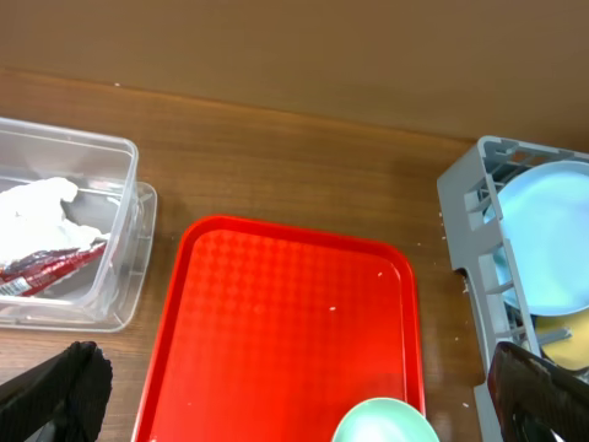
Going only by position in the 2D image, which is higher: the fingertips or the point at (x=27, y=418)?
the fingertips

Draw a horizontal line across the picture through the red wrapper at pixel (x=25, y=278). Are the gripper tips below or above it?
below

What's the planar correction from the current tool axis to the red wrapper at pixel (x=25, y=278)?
left 26.6 centimeters, then down 14.5 centimeters

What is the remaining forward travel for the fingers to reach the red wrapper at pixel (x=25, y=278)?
24.7 centimeters

